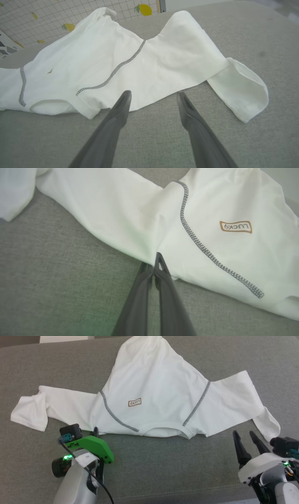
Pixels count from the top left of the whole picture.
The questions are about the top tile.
Camera-to-surface at (23, 118) range? Give it in cm.
=> 21.3
The surface at (172, 123) and the sleeve at (187, 56): how much farther off is the second one? Give it in cm.
=> 3.5
How far would I have to move to get from the surface at (169, 70) to the sleeve at (187, 56) in a straight line? Give it in cm.
=> 3.7
What is the distance between the camera and the surface at (24, 56)? Give it in cm.
=> 36.9
camera to the surface at (169, 70) distance pls
Give it in cm.
=> 20.7
Can you tell me whether the surface at (232, 38) or the surface at (53, 140) is closer to the camera?
=> surface at (53, 140)
